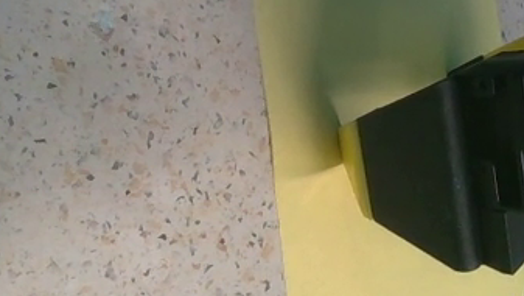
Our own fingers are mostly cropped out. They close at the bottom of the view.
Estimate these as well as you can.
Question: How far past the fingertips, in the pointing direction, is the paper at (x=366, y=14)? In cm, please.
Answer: 17.7 cm

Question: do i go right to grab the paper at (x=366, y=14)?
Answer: Yes

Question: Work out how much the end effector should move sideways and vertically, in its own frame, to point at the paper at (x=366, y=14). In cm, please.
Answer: Right 5.6 cm / down 2.6 cm

